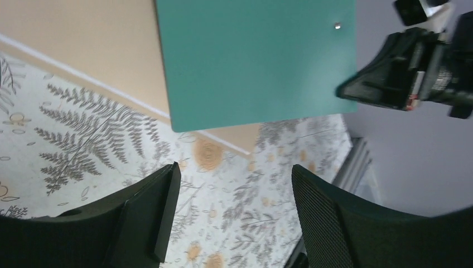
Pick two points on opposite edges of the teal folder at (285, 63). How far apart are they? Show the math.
Actual span ≈ 23.8 cm
Opposite edges: (164, 65), (355, 63)
Span in the image = √((355 - 164)² + (65 - 63)²) = 191 px
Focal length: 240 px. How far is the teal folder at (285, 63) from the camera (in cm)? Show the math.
Distance = focal length × actual span / span in the image = 240 × 23.8 / 191 = 29.9 cm
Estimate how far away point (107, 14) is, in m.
0.230
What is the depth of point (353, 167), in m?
0.593
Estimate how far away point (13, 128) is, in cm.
18.3
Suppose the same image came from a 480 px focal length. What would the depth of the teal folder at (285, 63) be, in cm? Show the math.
Distance = focal length × actual span / span in the image = 480 × 23.8 / 191 = 59.8 cm
